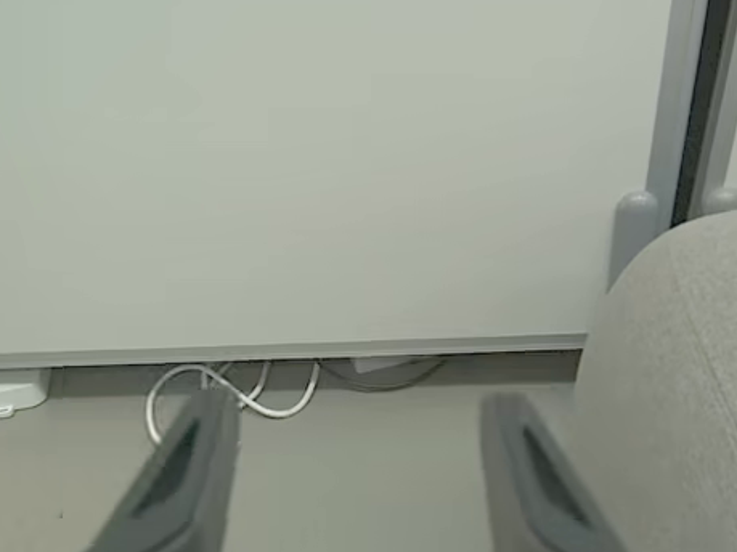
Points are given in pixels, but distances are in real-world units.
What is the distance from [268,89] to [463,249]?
244mm

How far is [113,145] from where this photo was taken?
0.76 metres

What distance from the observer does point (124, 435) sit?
34.11 inches

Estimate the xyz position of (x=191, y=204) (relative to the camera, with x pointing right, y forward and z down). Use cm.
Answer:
(-17.7, 78.9, -7.0)

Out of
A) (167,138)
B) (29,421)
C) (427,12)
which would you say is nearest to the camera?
(427,12)

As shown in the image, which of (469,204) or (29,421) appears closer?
(469,204)

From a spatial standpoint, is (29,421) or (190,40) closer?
(190,40)

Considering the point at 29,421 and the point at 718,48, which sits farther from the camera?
the point at 29,421

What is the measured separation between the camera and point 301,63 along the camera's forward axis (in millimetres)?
717

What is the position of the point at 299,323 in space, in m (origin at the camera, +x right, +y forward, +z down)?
(-0.077, 0.852, 0.053)

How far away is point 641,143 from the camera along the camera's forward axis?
0.74 meters

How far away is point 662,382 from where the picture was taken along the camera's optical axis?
0.39 m

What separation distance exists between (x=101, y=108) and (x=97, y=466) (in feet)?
1.22

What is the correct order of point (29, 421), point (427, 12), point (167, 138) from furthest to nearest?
point (29, 421), point (167, 138), point (427, 12)

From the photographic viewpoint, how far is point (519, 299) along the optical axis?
82.8 centimetres

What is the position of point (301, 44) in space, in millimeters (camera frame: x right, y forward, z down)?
(-60, 709, -200)

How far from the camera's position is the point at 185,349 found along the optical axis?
0.88 metres

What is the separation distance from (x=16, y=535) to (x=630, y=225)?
2.229ft

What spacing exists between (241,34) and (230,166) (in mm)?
122

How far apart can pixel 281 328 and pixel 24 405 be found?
0.34 meters

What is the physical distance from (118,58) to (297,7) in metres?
0.17

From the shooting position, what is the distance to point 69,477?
2.658 feet

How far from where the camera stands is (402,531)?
2.353 feet
